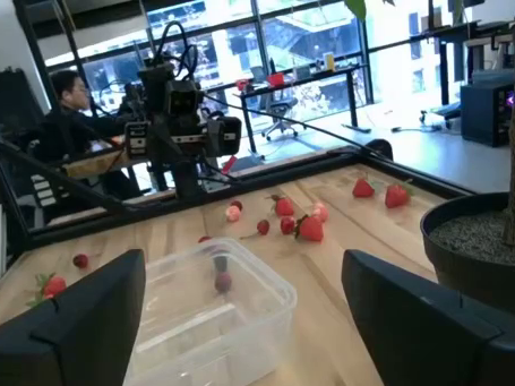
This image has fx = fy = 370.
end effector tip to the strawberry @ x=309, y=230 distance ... 41.5 centimeters
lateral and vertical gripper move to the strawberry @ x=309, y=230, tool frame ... right by 11.3 centimeters and down by 15.7 centimeters
